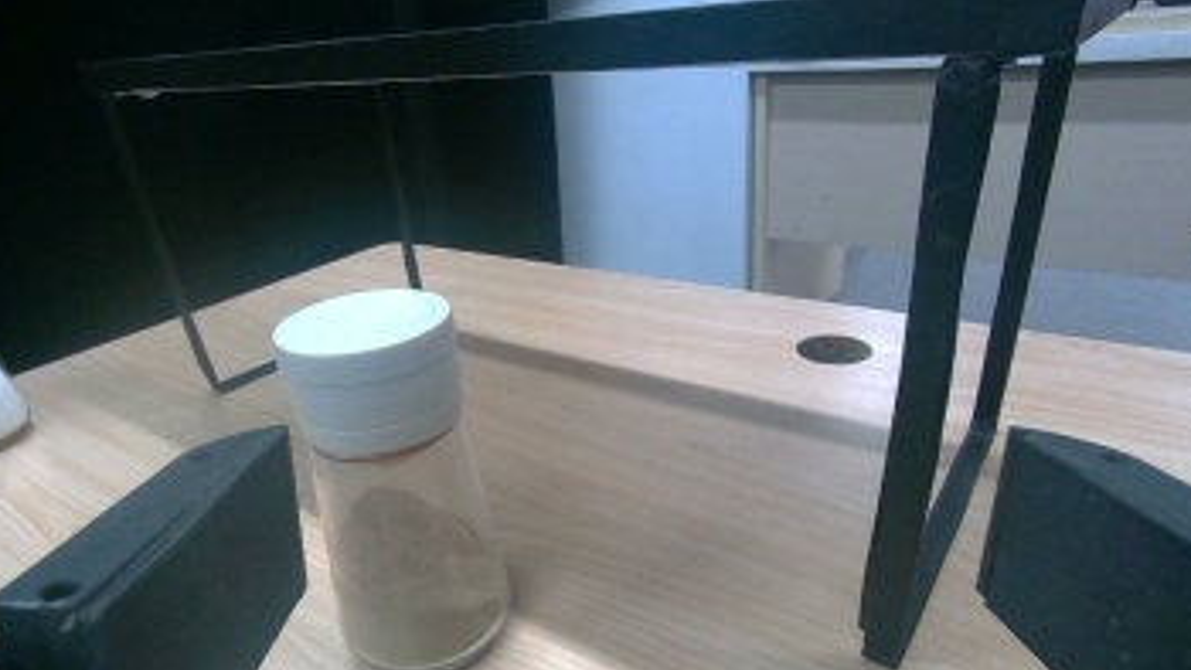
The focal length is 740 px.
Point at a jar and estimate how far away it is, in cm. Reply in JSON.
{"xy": [365, 355], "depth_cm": 26.2}
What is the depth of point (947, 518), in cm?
38.8
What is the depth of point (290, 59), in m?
0.376
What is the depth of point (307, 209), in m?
1.280
